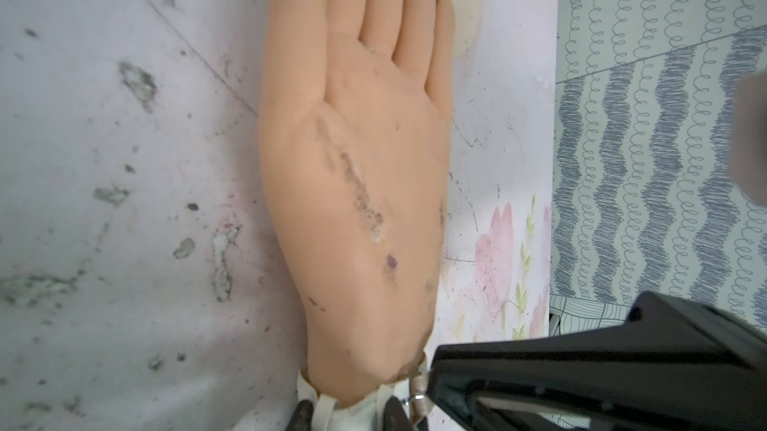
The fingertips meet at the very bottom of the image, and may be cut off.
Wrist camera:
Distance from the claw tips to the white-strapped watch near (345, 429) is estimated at 1.3 centimetres.
